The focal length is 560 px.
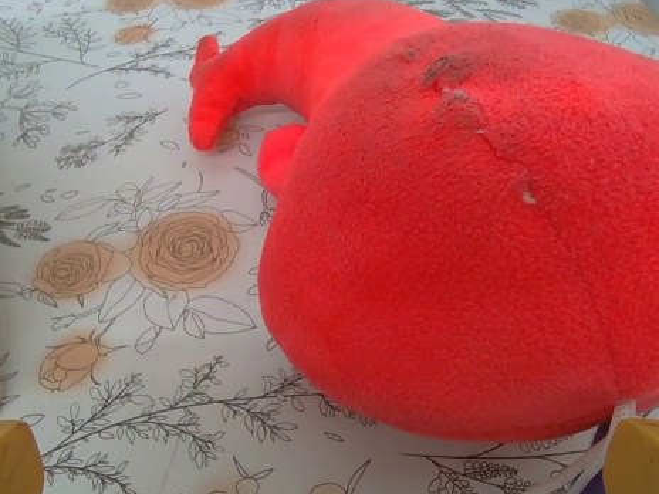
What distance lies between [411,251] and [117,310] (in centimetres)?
12.3

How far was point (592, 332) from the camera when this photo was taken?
0.339 ft

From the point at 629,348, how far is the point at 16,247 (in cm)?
20.4

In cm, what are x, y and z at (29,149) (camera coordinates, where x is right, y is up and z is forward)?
(-13.3, 4.3, 24.4)

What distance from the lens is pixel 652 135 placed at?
0.106 m

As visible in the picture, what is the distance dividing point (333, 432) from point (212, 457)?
0.117ft

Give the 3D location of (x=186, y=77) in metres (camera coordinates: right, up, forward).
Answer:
(-0.072, 0.086, 0.280)

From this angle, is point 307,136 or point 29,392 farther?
point 29,392

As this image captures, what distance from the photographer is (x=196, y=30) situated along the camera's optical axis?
309 millimetres

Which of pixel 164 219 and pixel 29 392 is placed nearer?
pixel 29 392

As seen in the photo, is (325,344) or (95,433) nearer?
(325,344)

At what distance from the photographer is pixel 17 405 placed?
6.67 inches

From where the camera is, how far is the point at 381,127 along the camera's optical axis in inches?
4.80

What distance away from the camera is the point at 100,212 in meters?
0.221

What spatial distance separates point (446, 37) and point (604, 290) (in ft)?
0.234

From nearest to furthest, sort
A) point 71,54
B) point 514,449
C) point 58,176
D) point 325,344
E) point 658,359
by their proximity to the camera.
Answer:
1. point 658,359
2. point 325,344
3. point 514,449
4. point 58,176
5. point 71,54

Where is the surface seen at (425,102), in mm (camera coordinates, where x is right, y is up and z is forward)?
(20, 31, 119)

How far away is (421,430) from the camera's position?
0.132 meters

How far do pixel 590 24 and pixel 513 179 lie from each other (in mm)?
267

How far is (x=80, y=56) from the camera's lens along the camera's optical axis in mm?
293

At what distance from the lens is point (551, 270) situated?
0.334 ft

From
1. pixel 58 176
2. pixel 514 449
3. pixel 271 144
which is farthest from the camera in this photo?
pixel 58 176

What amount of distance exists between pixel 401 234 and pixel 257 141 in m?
0.151
